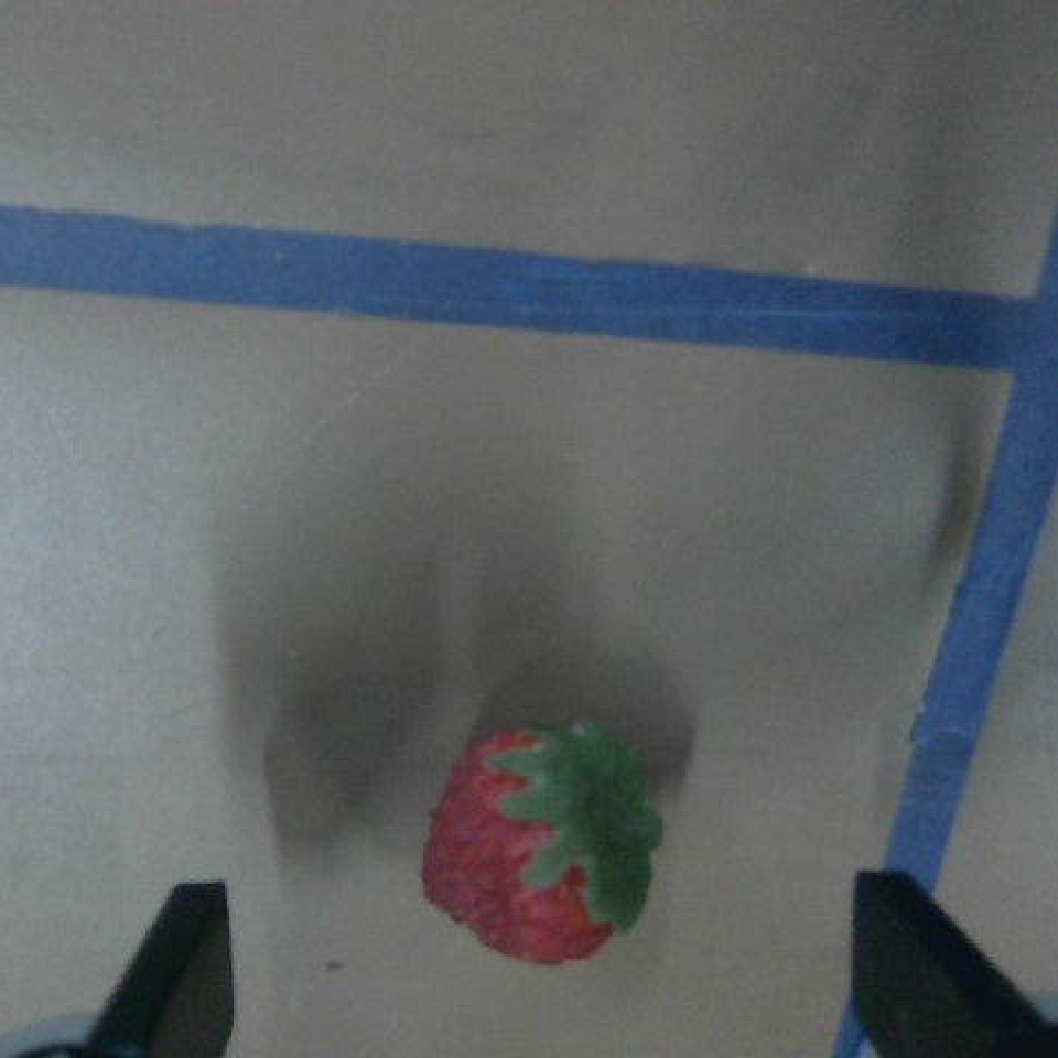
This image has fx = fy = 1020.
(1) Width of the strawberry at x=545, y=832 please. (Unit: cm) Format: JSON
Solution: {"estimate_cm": 2.9}
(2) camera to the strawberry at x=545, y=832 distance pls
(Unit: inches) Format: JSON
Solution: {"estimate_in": 5.1}
